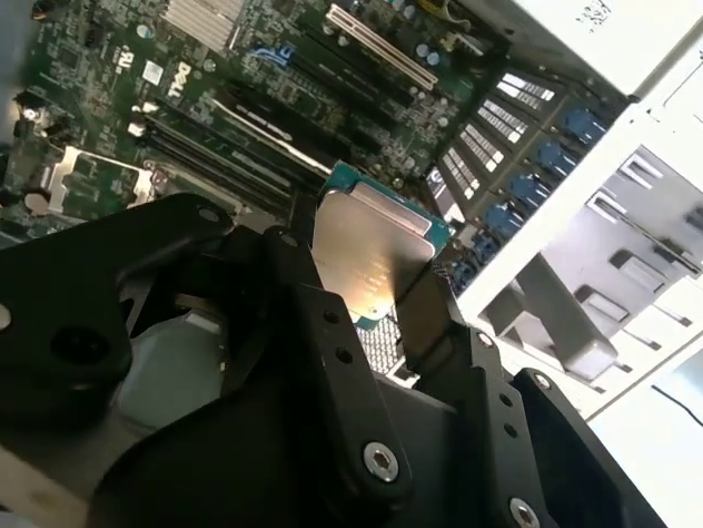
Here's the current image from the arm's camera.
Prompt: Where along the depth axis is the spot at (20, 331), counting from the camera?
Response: Roughly 0.059 m from the viewpoint.

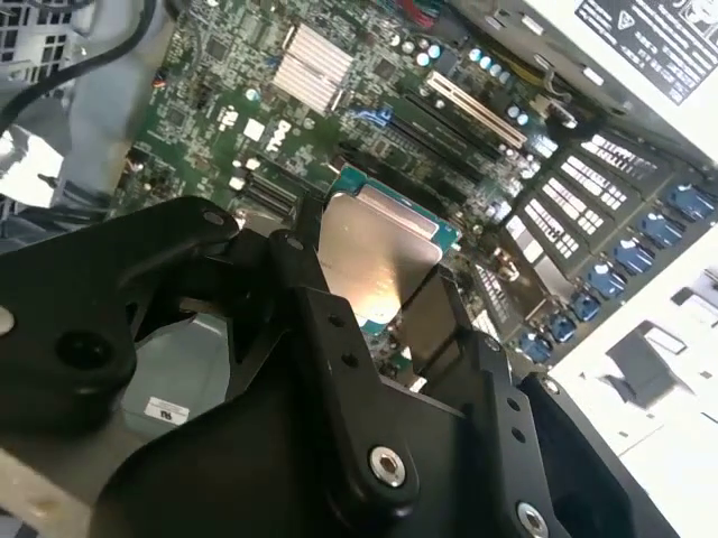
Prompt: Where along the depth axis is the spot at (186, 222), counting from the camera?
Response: Roughly 0.098 m from the viewpoint.

